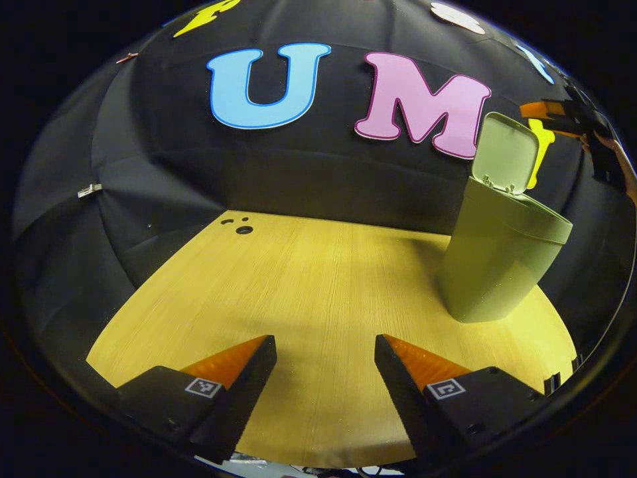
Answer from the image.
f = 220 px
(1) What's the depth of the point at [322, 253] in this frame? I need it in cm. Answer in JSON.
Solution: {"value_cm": 56.0}
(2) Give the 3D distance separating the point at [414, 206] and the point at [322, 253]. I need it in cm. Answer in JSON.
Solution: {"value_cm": 33.4}
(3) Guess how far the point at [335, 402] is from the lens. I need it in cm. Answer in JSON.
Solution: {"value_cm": 21.3}
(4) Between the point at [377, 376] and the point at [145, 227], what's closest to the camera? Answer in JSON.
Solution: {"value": "point at [377, 376]"}
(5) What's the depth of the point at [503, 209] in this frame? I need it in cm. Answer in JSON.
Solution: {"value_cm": 22.8}
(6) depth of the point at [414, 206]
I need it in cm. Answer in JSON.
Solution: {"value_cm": 60.9}
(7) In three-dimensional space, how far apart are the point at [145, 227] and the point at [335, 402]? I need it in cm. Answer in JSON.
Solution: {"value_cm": 81.4}
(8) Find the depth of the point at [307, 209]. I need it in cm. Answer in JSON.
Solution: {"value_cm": 68.1}
